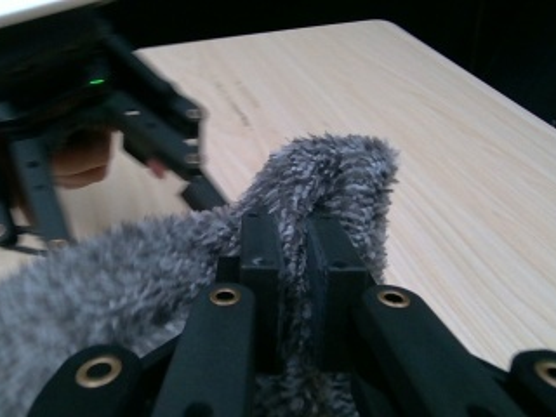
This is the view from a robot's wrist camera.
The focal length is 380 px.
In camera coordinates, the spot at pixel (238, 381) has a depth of 4.9 cm.
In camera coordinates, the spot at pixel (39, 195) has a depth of 13.7 cm.
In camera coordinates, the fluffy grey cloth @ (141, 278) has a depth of 8.7 cm.
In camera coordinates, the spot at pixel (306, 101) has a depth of 44.0 cm.
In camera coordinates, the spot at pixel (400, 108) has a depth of 45.4 cm.
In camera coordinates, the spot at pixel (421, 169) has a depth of 38.2 cm.
